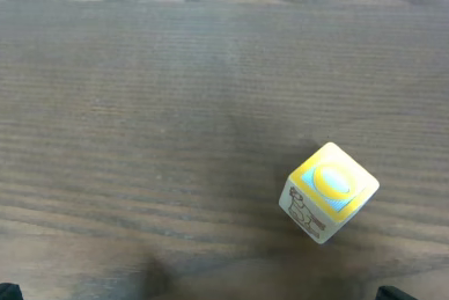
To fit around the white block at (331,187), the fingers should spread 1.6 inches.
